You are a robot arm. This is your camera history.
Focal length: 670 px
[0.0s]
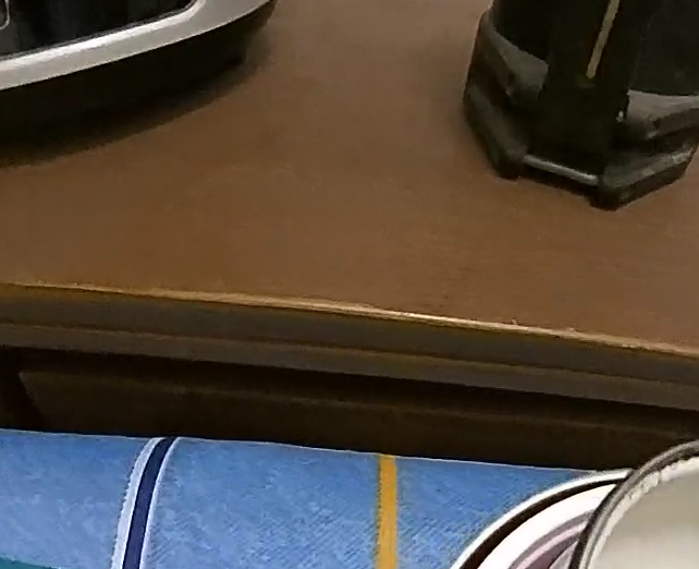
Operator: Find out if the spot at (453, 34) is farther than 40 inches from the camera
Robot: no
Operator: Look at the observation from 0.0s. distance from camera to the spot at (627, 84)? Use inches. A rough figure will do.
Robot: about 9 inches
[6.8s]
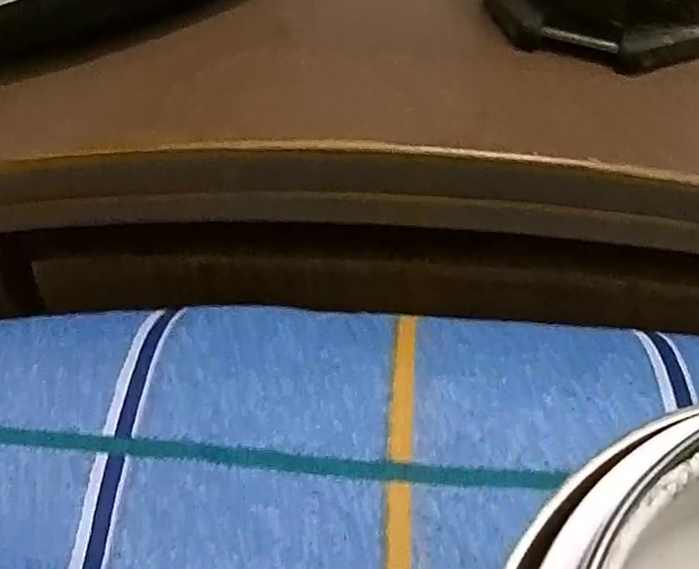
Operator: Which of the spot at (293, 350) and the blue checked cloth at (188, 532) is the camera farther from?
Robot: the spot at (293, 350)
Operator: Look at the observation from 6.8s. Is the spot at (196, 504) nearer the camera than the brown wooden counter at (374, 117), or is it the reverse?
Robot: the spot at (196, 504)
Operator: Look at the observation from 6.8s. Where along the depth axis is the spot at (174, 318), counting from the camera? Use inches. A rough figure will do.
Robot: about 8 inches
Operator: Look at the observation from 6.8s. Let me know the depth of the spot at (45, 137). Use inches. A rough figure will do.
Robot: about 9 inches
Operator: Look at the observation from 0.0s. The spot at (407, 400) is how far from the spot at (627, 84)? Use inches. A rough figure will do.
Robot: about 6 inches
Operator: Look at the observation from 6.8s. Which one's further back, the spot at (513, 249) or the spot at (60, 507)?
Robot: the spot at (513, 249)
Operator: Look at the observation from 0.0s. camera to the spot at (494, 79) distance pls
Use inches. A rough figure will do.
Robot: about 11 inches
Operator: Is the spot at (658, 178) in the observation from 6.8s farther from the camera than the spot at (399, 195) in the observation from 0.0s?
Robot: no
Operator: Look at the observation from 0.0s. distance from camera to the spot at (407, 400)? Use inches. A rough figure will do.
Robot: about 9 inches
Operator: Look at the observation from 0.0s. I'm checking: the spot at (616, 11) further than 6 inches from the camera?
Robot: yes
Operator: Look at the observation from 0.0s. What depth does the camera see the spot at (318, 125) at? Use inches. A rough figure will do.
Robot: about 11 inches
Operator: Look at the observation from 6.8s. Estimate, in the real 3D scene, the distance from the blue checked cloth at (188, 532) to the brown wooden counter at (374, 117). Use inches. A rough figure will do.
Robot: about 5 inches
